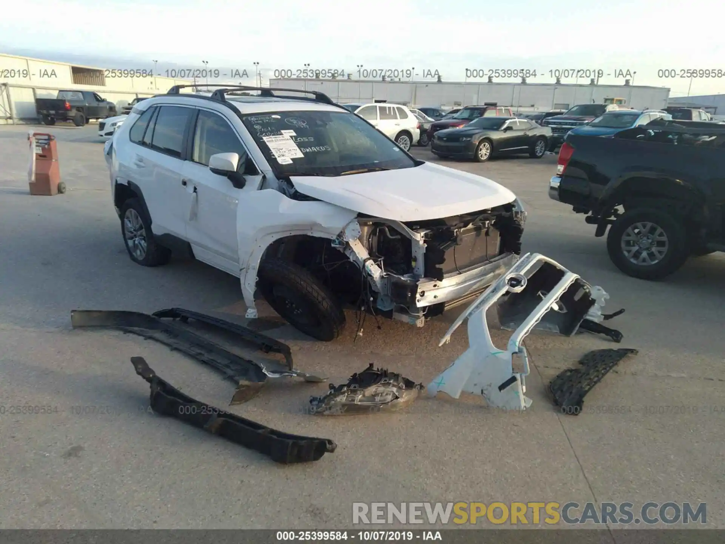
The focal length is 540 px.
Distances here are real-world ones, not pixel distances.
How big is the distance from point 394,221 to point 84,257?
457cm

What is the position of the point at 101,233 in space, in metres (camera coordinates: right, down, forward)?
(-3.74, -0.55, 7.72)

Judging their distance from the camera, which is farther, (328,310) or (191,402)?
(328,310)

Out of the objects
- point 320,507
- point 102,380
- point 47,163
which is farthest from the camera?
point 47,163

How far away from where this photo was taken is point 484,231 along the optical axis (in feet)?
14.4

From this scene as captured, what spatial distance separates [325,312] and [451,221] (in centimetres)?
119

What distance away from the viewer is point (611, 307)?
5387 millimetres

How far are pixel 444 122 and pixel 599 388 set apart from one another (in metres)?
18.5

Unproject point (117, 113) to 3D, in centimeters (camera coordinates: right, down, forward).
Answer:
(-1378, -889, 3039)

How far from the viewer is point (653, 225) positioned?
19.9 feet

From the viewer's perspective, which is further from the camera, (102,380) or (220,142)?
(220,142)

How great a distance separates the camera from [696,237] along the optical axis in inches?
227

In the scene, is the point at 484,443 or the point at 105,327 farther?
the point at 105,327

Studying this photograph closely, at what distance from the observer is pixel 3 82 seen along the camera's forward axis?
29.3 meters

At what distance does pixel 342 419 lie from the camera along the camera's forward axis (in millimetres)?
3471

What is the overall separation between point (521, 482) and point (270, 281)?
7.66 ft

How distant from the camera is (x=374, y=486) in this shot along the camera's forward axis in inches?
113

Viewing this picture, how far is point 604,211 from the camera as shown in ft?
21.1

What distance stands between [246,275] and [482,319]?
1.94m

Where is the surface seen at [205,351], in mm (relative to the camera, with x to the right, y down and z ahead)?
(-1225, 623, 4215)

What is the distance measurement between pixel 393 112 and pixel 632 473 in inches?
725

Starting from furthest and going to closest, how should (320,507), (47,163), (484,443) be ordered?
(47,163) > (484,443) > (320,507)

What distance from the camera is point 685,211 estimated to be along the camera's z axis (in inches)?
230
